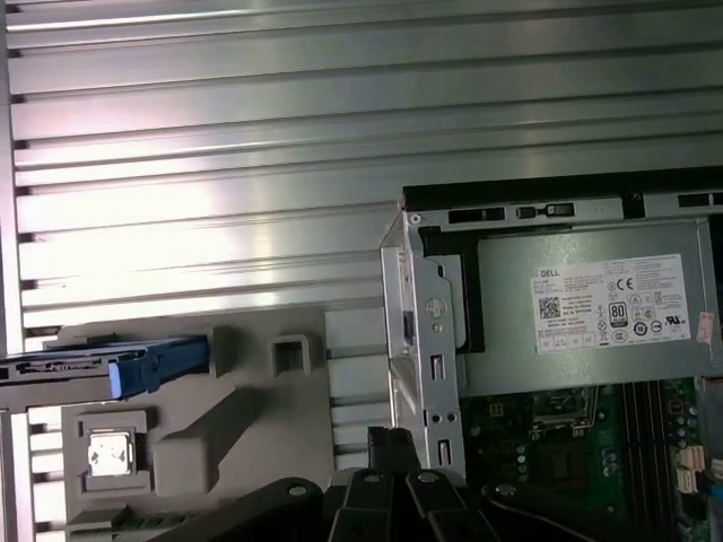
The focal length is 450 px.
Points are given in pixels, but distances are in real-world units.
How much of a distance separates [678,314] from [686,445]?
0.200m

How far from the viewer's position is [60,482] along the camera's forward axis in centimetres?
36.2

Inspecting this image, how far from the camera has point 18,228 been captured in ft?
1.219

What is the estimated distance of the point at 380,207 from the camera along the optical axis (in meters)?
0.378

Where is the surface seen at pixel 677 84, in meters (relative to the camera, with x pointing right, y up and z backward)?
(0.278, 0.170, -0.388)

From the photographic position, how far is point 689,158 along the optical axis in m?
0.386

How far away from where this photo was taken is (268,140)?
379 millimetres

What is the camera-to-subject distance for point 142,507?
0.354m

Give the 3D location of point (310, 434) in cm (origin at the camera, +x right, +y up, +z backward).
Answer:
(-4.2, -12.8, -36.3)

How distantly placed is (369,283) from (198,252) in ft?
0.480

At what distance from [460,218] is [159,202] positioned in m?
0.275

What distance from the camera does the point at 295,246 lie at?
37.5cm

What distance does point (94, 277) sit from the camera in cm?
37.1

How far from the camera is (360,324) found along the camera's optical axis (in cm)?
37.3

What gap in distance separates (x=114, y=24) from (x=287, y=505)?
43.7cm

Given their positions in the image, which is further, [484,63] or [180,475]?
[484,63]

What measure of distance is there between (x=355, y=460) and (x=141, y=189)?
0.289 meters

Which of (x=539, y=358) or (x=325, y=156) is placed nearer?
(x=539, y=358)

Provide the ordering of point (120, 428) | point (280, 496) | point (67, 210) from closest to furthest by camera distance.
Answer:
point (280, 496)
point (120, 428)
point (67, 210)

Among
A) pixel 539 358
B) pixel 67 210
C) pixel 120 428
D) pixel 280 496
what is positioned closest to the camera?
pixel 280 496

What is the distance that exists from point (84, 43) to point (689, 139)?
0.532m

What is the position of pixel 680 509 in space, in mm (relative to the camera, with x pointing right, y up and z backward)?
(252, -184, -350)

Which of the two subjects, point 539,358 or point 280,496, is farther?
point 539,358
